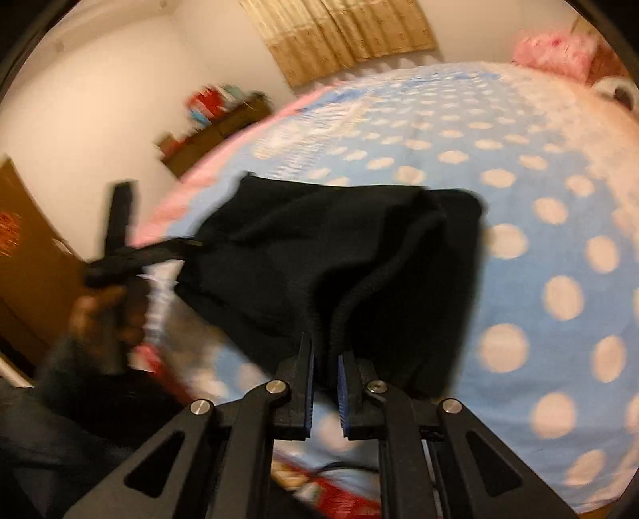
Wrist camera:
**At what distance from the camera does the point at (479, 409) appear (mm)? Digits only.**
106

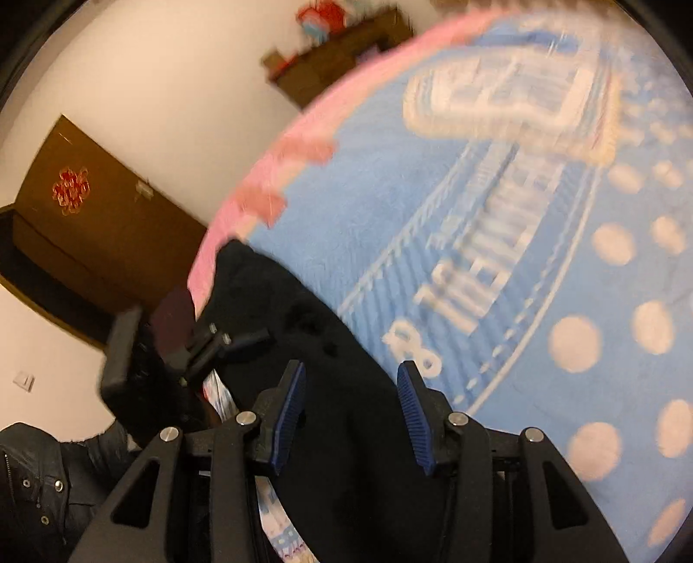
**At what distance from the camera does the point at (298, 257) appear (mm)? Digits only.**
295

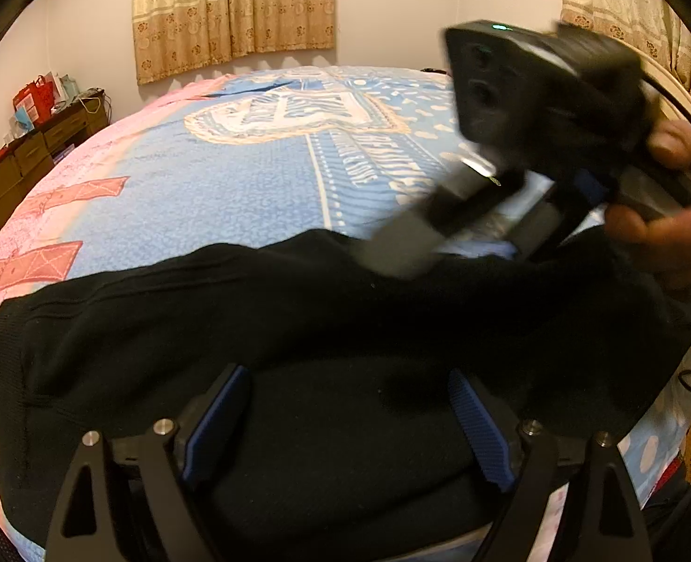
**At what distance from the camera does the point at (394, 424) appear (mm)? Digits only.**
84

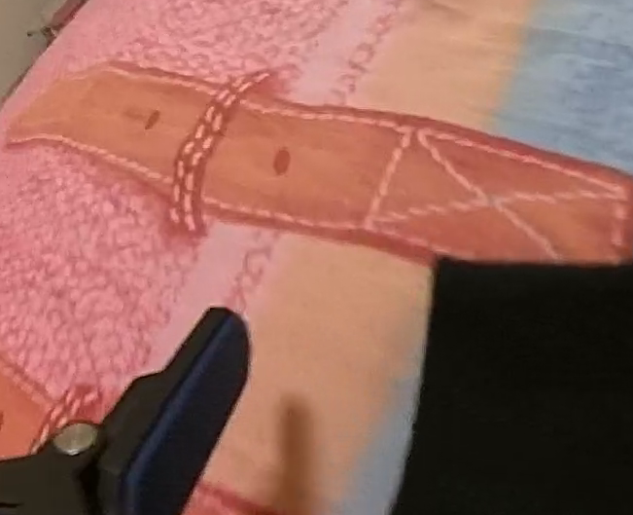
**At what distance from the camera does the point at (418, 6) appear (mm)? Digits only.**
189

